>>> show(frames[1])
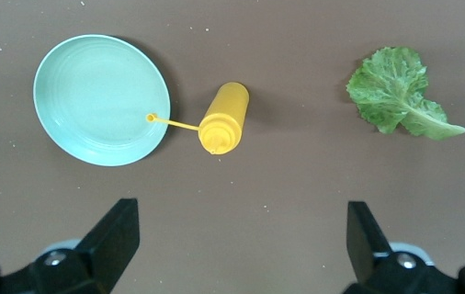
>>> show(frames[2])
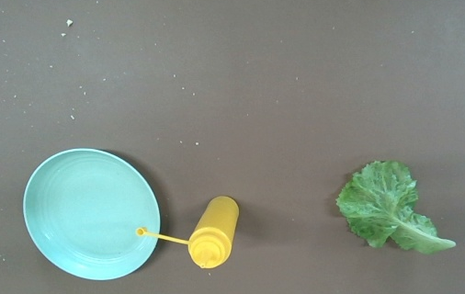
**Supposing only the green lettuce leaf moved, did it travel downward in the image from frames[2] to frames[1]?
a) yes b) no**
b)

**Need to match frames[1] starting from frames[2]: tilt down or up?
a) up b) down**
b)

